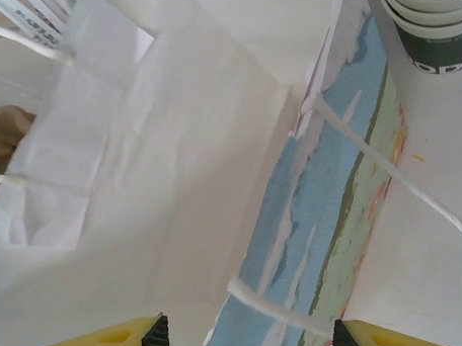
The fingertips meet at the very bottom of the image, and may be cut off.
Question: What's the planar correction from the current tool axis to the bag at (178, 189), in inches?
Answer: 2.0 inches to the left; 2.2 inches down

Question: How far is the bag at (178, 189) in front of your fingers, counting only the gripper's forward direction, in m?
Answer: 0.194 metres

